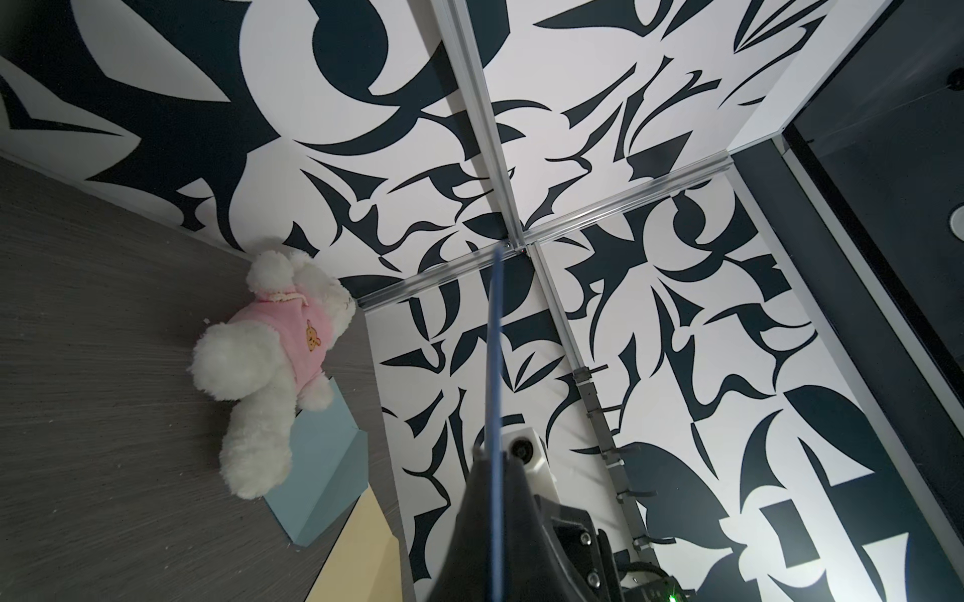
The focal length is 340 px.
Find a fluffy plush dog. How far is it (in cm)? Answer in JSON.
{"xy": [259, 356], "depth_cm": 31.3}
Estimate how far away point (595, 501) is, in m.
0.68
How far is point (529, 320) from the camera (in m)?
0.80
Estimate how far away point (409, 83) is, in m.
0.39
